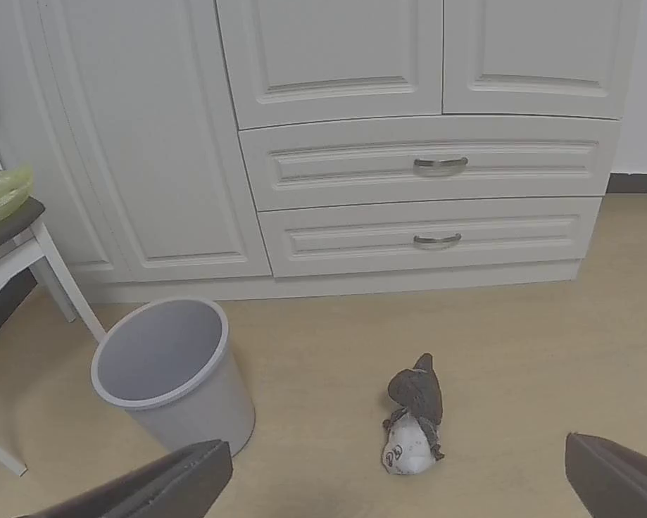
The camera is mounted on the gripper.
Could you estimate how far point (522, 341) is from the camera? In mm, please. A rough figure will do. Number only.
=> 715
Tell me the distance between the camera and point (305, 116). In mm, please. A rough figure will do. Number only.
=> 675
Of point (343, 288) and point (467, 346), is the latter farther from the camera? (Y/N)
=> N
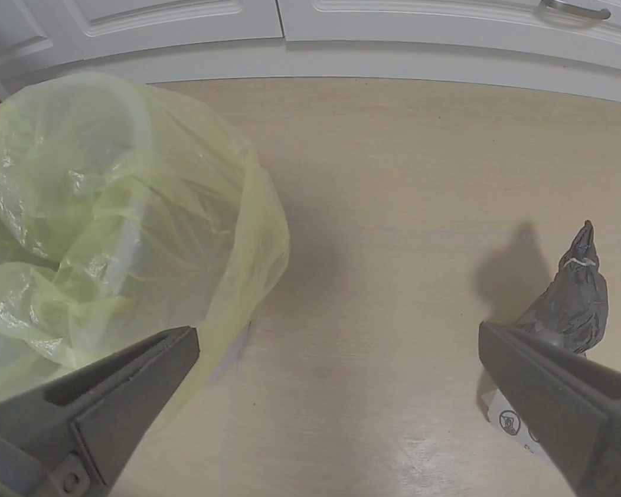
Could you estimate how far point (498, 78) is from the camera? In mm, please. A rough figure will do. Number only.
=> 379
Tell me the distance between the camera and point (314, 332). In mm, please. A rough figure will do. Number only.
=> 326
Of point (449, 176) and point (97, 101), is the latter farther from the camera? (Y/N)
=> N
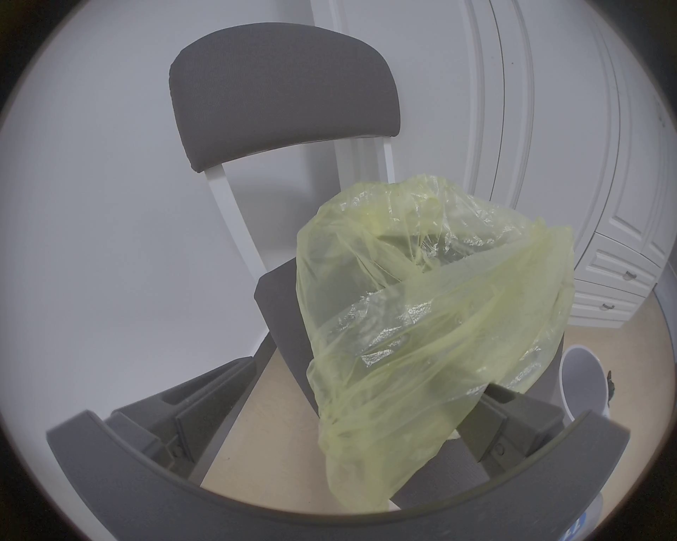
Could you estimate how far point (204, 334) is from the camera? In mm, please. A rough figure will do. Number only.
=> 387
Tell me the distance between the camera and point (218, 120). In mm, please. A rough figure will do. Number only.
=> 146
Of point (190, 324) and point (353, 110), is the latter farther from the camera? (Y/N)
=> N
